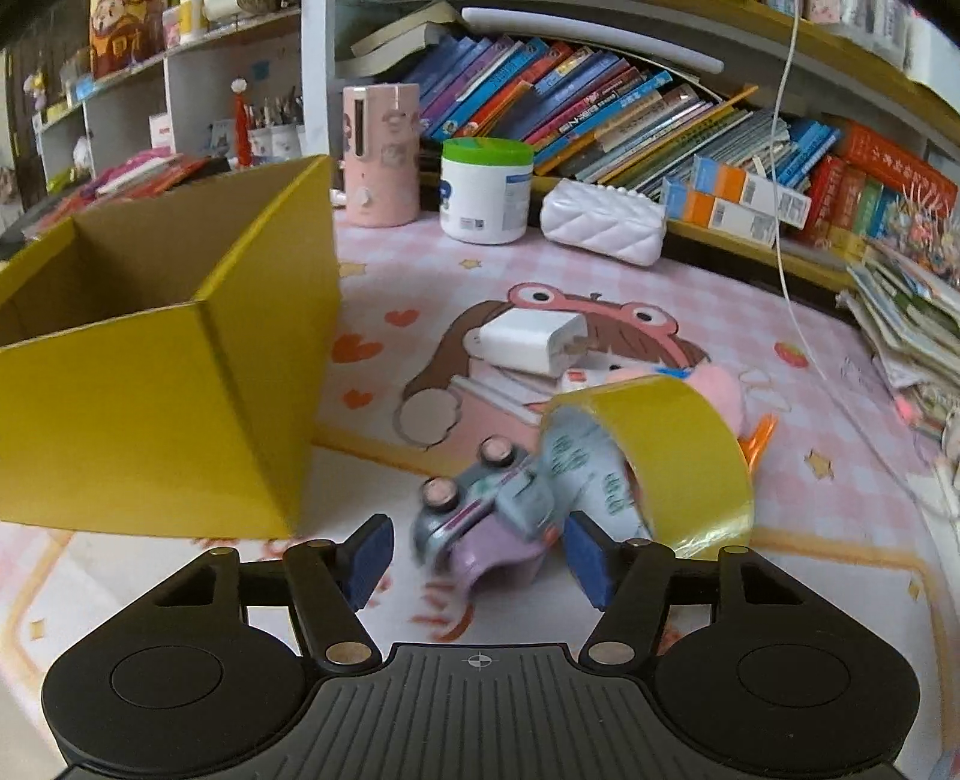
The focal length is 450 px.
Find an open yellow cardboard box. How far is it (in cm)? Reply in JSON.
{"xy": [162, 384], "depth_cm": 11.4}
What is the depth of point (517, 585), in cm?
17.5
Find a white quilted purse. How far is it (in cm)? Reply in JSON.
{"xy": [603, 219], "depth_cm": 38.9}
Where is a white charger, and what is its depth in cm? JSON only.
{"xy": [534, 342], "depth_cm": 24.5}
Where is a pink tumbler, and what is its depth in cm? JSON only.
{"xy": [381, 153], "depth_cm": 39.8}
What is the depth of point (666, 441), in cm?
13.1
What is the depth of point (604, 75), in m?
0.41
